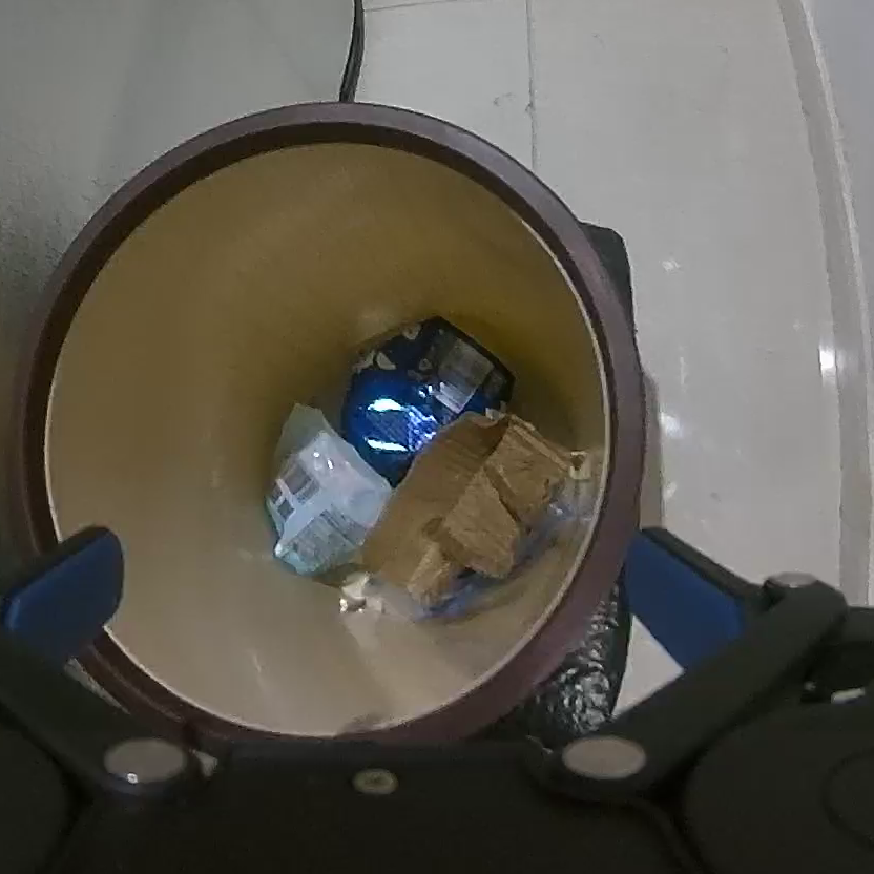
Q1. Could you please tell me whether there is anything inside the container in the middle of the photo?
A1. Yes, there are a few discarded items inside it.

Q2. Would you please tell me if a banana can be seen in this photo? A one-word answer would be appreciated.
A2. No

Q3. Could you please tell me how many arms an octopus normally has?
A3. An octopus normally has eight arms.

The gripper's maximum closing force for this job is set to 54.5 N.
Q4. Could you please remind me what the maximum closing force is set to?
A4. The maximum closing force is set to 54.5 N.

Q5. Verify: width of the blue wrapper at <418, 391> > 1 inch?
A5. yes

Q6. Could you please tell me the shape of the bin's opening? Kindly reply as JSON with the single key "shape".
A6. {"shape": "round"}

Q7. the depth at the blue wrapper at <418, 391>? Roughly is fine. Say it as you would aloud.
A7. eighteen inches

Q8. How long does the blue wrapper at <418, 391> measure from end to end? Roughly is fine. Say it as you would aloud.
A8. four inches

